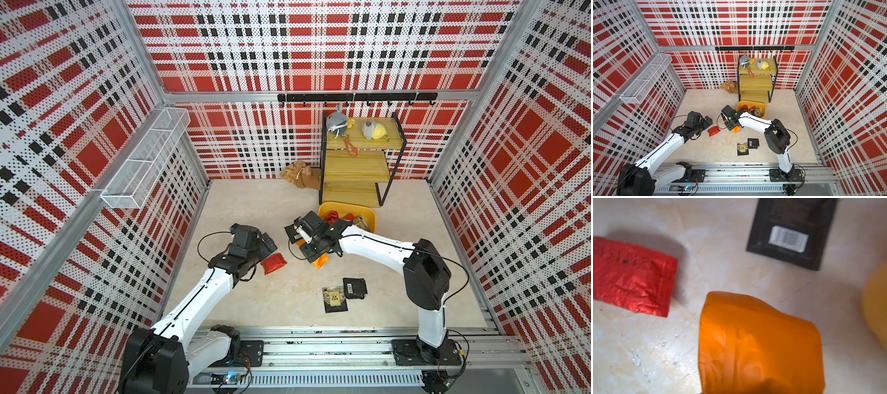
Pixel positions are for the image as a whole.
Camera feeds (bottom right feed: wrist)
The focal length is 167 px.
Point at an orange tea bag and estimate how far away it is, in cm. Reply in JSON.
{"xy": [760, 349], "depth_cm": 6.9}
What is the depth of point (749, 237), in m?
0.176
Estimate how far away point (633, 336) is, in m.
0.177
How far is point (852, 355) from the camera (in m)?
0.179
